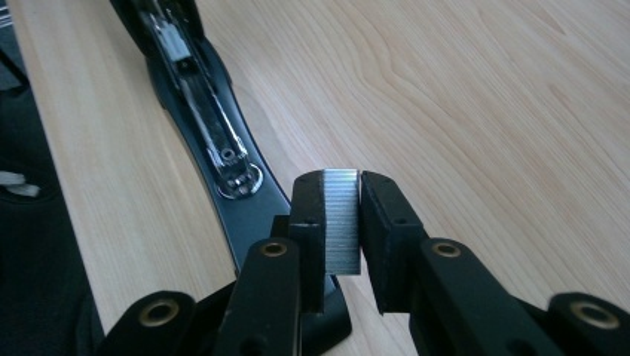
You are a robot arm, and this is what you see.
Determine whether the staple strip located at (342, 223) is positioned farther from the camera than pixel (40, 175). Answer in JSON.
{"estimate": false}
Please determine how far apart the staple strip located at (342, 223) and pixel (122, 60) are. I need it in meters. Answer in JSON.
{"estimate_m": 0.246}
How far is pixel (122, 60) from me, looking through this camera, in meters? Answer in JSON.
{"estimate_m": 0.253}
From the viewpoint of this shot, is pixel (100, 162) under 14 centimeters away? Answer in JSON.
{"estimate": false}
